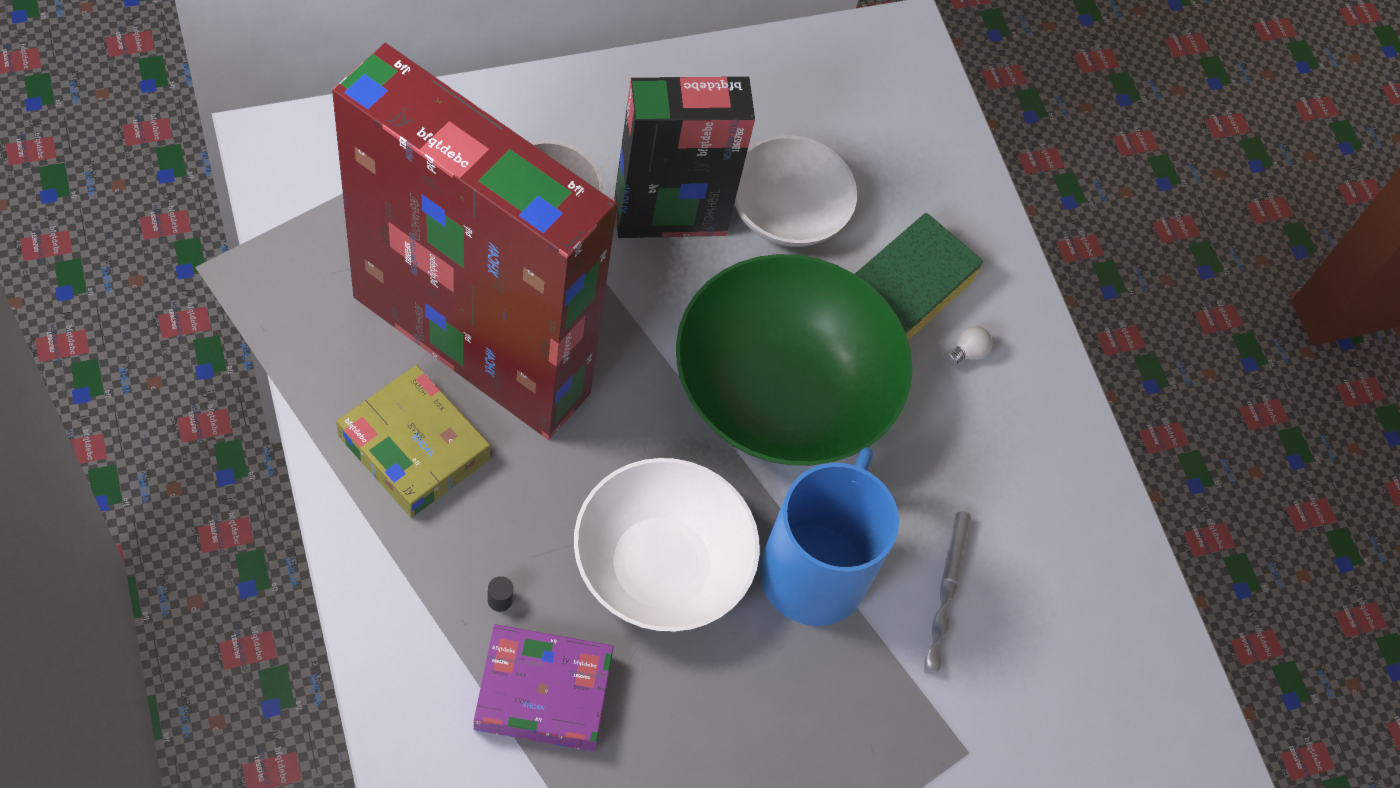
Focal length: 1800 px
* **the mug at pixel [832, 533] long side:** 0.4 ft
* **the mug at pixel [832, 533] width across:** 0.3 ft
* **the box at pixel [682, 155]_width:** 0.3 ft
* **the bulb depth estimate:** 4.6 ft
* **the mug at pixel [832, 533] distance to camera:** 4.4 ft
